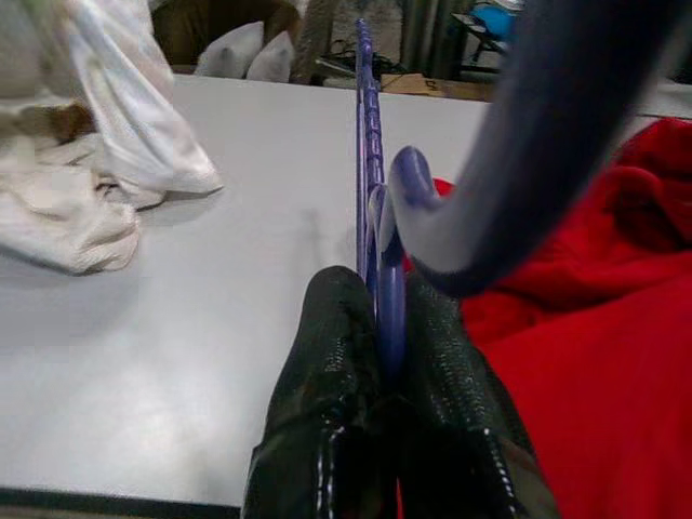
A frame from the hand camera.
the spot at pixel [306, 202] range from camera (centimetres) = 38
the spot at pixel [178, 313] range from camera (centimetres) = 26
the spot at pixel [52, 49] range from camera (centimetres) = 31
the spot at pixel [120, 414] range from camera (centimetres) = 21
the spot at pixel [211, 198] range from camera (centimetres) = 38
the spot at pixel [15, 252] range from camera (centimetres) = 28
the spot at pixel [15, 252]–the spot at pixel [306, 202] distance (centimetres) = 21
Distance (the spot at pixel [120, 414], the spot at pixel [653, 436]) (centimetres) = 24
